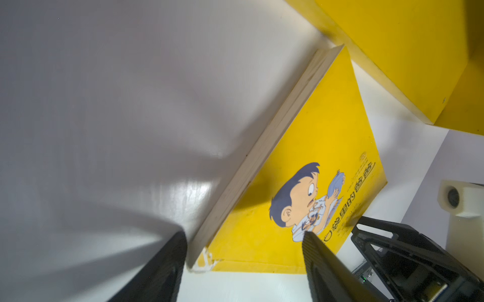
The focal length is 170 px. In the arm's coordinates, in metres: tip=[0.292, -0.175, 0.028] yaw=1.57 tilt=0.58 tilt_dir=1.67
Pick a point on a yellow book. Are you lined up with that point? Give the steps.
Yellow book: pixel (308, 180)
Spot straight below the gripper: (236, 230)
Offset right in the picture: about 0.061 m
Offset up in the picture: about 0.011 m
Picture right, in the arm's axes = (cos(yaw), sin(yaw)) = (cos(1.57), sin(1.57)) = (0.001, 1.000)
Picture up, in the arm's axes = (-sin(yaw), cos(yaw)) = (-1.000, 0.001)
Move = offset right * picture right + offset up * picture up = 0.061 * (0.001, 1.000) + 0.011 * (-1.000, 0.001) = (-0.011, 0.061) m
Goal = tip + move = (0.292, -0.175) + (-0.011, 0.061) = (0.281, -0.114) m
Length of the move = sqrt((-0.011)^2 + 0.061^2) = 0.062 m
Lined up (within 0.02 m)? 0.062 >= 0.02, so no
